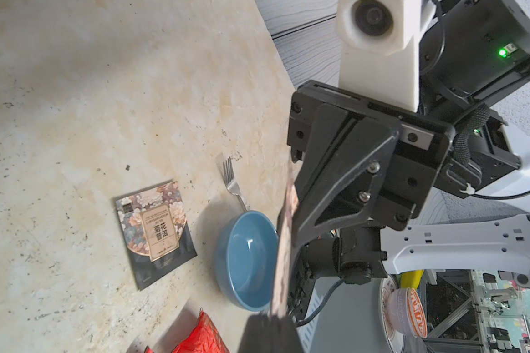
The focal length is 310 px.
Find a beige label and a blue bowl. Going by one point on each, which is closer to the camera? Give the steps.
Beige label: at (160, 233), depth ≈ 33.2 cm
Blue bowl: at (246, 256), depth ≈ 41.3 cm
Comparison: 33.2 < 41.3
Closer: beige label
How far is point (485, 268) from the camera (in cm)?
40.6
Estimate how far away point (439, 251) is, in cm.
42.1
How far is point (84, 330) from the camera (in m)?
0.256
